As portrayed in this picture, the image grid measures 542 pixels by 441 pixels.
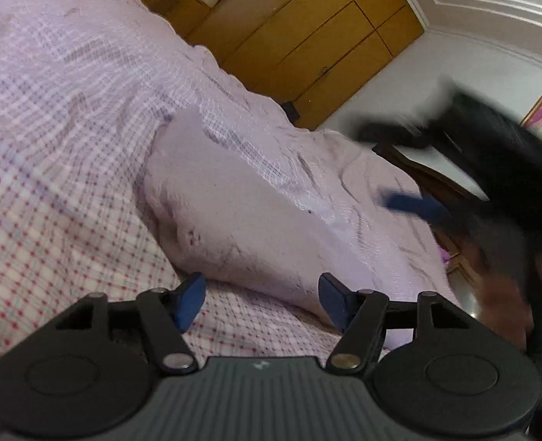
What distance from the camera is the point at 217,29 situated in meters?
2.261

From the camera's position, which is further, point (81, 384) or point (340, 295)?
point (340, 295)

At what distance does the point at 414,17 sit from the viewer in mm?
2539

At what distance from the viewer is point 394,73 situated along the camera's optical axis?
2.755m

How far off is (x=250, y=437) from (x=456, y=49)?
350.2cm

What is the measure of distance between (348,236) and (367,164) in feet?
2.625

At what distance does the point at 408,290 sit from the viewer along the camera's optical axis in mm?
753

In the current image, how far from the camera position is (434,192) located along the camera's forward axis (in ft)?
5.481

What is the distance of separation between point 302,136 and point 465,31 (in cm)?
271.8

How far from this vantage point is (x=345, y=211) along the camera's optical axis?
859 millimetres

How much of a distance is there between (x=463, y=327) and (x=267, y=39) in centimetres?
298.7

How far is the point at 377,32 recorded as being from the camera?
2.612 metres

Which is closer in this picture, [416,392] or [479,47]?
[416,392]

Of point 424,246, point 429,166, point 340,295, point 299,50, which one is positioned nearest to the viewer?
point 340,295

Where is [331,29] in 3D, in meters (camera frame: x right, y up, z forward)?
(0.664, 2.027, 2.500)

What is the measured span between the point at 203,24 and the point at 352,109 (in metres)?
1.845

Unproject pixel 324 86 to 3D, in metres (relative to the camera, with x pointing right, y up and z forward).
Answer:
(0.608, 1.498, 2.907)

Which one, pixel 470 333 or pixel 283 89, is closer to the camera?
pixel 470 333

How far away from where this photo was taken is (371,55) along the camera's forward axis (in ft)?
9.149

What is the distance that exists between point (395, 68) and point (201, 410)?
11.763 ft

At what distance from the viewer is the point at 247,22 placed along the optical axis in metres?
2.282

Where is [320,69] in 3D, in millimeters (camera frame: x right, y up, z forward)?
(553, 1643, 2777)

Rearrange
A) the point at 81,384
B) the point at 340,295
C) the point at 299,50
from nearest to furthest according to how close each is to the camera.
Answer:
the point at 81,384 → the point at 340,295 → the point at 299,50
